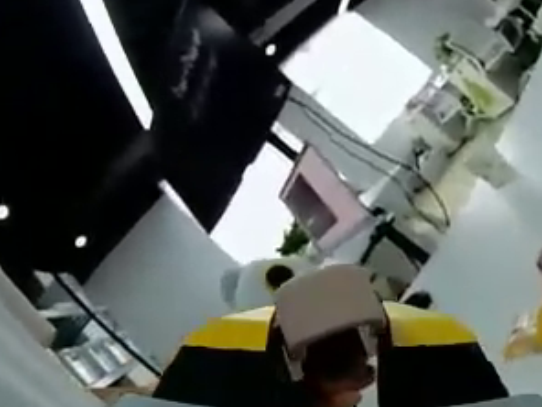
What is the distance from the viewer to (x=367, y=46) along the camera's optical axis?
16.940 feet

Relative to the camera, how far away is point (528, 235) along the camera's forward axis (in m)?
0.42

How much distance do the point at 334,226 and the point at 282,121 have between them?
4354 mm

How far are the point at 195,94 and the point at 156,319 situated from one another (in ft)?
13.07

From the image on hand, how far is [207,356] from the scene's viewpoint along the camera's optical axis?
0.09 meters

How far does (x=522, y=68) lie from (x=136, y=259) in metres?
4.82

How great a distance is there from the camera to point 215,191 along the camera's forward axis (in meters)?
1.05

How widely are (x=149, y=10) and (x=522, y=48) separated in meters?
3.50

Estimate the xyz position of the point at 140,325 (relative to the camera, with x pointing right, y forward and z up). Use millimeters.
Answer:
(-1574, 4315, -1490)

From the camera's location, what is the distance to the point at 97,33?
197.0cm

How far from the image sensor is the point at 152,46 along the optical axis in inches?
126.25

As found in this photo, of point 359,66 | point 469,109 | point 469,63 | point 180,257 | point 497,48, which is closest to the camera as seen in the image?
point 497,48

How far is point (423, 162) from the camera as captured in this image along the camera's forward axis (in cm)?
448.6

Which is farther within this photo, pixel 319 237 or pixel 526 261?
pixel 319 237

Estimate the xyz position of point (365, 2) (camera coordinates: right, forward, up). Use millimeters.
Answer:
(1349, 5045, 2938)

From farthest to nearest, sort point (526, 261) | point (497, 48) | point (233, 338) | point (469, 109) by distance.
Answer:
point (469, 109) > point (497, 48) > point (526, 261) > point (233, 338)

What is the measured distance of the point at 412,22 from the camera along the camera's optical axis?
489.4cm

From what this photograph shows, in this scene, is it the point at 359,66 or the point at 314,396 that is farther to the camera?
the point at 359,66

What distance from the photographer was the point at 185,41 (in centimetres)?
85.6

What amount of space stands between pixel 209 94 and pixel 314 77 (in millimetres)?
4645

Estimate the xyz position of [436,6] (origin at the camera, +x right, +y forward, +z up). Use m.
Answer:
(2.429, 4.830, 2.879)

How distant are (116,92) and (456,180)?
342.5 centimetres

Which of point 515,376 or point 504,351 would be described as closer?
point 515,376
